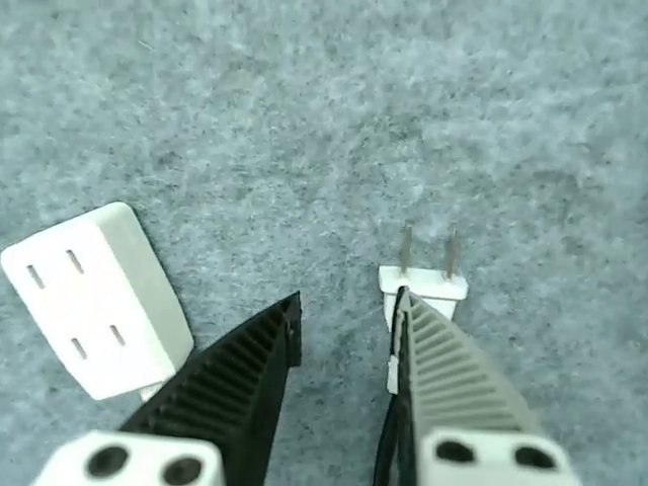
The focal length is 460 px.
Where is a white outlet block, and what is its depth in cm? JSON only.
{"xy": [97, 300], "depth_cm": 11.8}
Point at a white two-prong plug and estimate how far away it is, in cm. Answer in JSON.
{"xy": [423, 281], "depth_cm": 13.1}
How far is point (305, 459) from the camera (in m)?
0.157
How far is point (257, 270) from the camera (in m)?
0.134
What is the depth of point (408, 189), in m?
0.125
